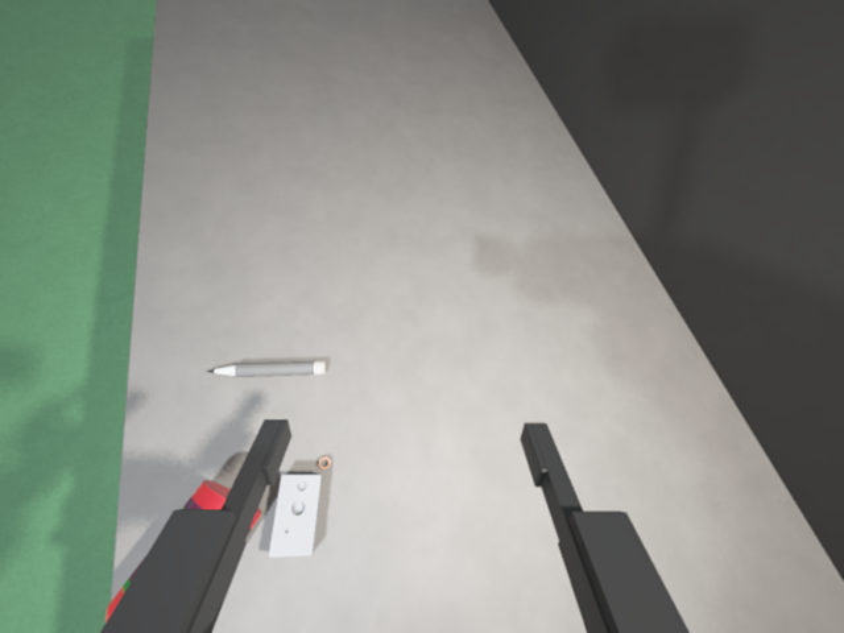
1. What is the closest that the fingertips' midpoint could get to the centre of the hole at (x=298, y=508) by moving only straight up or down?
0.08 meters
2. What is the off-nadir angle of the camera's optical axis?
28°
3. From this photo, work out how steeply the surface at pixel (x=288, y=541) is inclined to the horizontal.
0°
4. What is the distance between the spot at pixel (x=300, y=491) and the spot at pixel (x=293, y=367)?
0.14 meters
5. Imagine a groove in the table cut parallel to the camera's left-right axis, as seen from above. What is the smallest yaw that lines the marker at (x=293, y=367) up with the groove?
6°
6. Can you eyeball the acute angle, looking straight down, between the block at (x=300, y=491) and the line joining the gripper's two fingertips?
89°
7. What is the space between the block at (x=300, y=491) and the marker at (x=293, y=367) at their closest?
0.12 meters
